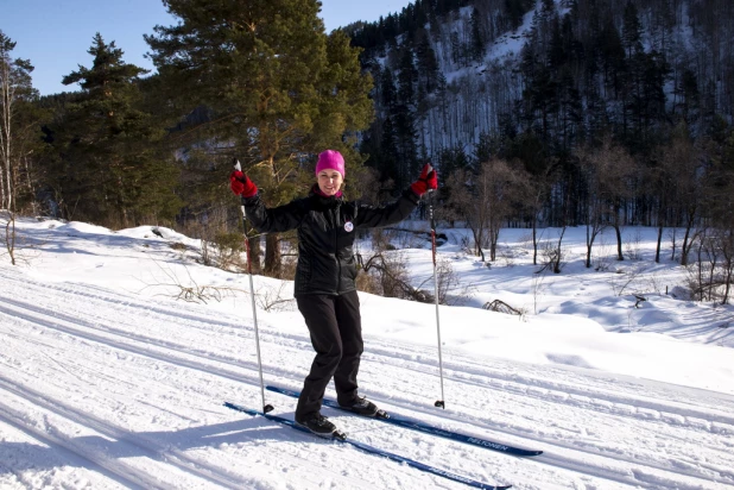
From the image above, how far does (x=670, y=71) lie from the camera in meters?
61.7

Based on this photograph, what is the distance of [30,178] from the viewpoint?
17.4 metres

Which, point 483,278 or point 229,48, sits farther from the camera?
point 483,278

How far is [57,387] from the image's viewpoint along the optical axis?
156 inches

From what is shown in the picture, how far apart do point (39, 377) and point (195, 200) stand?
30.1 feet

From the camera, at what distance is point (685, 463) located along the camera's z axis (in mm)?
2766

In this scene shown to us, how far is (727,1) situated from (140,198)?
97.9m

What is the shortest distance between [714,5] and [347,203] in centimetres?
10213

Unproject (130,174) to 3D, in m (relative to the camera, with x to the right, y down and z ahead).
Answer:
(-11.28, -3.37, 21.86)

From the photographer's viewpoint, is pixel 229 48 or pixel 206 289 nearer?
pixel 206 289

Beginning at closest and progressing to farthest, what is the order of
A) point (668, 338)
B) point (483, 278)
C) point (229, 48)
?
point (668, 338) < point (229, 48) < point (483, 278)

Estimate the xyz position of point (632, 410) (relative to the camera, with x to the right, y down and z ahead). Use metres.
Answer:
(2.03, 1.26, 3.50)

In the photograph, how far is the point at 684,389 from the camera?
3.85 m

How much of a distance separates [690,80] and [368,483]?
7493 cm

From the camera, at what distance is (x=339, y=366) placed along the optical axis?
11.4ft

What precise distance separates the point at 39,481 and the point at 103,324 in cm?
371

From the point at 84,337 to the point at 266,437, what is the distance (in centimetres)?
352

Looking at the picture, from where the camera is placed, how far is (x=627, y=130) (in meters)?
54.1

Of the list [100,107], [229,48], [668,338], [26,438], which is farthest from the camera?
[100,107]

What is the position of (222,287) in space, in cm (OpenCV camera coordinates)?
(-269, 79, 855)

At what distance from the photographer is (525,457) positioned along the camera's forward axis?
2.87m

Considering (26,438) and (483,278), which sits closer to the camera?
(26,438)

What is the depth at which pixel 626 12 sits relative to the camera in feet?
240
